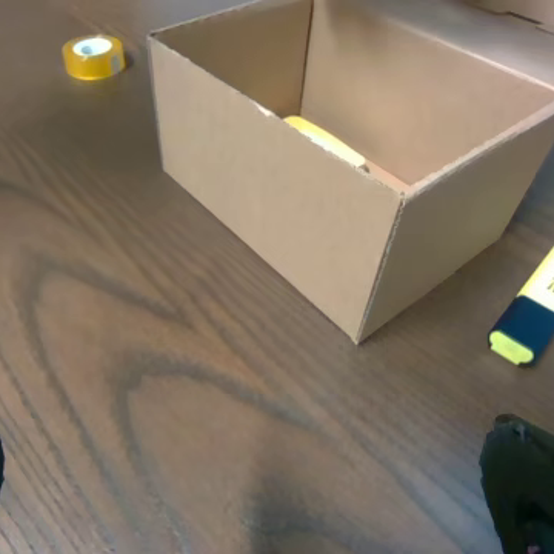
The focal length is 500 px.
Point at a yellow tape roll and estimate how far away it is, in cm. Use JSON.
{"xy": [91, 53], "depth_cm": 45.1}
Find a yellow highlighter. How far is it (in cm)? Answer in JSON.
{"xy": [522, 333], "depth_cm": 25.3}
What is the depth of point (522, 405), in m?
0.242
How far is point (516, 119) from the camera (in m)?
0.276
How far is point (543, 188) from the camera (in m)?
0.357
